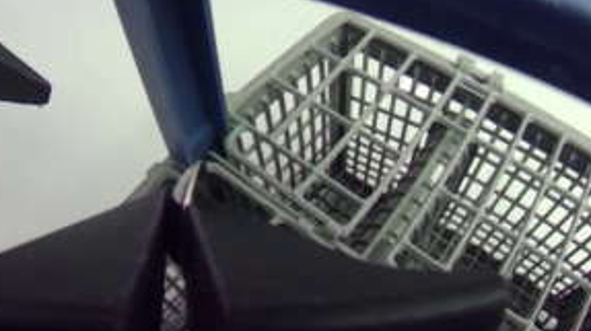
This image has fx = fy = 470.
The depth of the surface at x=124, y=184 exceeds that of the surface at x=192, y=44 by 173 mm.
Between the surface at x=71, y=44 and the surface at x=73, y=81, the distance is 44 mm.
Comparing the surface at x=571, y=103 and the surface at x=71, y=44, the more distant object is the surface at x=71, y=44.
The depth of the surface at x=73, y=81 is 316 mm.
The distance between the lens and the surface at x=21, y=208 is 264 mm.
